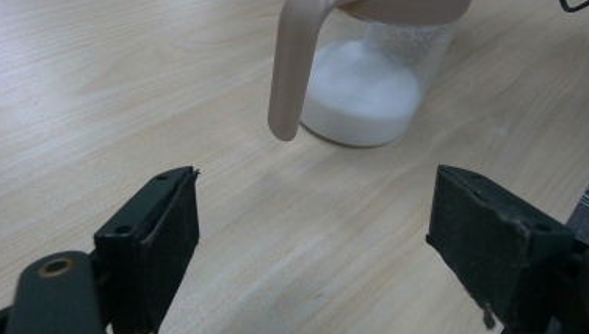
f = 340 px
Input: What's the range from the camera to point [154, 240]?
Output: Point [154, 240] appears at a camera distance of 7.1 centimetres.
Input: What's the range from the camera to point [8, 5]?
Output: Point [8, 5] appears at a camera distance of 26.5 centimetres.
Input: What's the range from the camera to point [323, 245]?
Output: Point [323, 245] appears at a camera distance of 15.6 centimetres.
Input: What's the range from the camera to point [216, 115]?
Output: Point [216, 115] appears at a camera distance of 20.6 centimetres.
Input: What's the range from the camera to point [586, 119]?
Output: Point [586, 119] appears at a camera distance of 24.0 centimetres.
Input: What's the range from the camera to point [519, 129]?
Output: Point [519, 129] appears at a camera distance of 22.6 centimetres.
